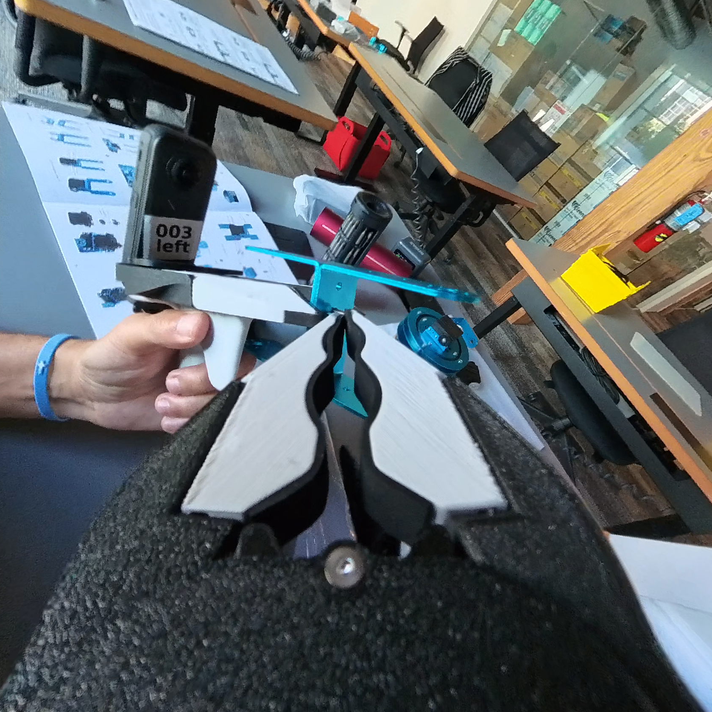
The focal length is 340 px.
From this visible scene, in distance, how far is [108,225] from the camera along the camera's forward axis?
42.8 centimetres

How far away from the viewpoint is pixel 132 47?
0.731 metres

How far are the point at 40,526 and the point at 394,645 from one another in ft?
1.114

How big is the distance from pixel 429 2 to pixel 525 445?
663.1 cm

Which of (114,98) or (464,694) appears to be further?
(114,98)

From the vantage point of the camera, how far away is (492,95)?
4.182 meters

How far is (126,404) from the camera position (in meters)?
0.237

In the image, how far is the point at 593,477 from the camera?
2.052 meters

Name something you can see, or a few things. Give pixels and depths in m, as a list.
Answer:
- table (17, 277): 0.345 m
- blue bracket (334, 290): 0.146 m

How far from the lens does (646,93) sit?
3.245 m

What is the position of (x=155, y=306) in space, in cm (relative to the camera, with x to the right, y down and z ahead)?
(-13.8, -3.5, 23.1)

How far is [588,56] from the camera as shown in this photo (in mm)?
3513

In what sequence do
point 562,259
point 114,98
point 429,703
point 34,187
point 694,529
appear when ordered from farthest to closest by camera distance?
point 562,259 > point 114,98 > point 694,529 > point 34,187 > point 429,703

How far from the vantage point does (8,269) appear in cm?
34.4

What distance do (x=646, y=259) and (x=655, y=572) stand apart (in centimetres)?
468.2

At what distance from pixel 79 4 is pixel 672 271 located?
19.910ft

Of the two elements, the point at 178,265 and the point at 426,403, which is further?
the point at 178,265

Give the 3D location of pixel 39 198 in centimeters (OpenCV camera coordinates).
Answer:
(-38.5, -19.2, 40.3)
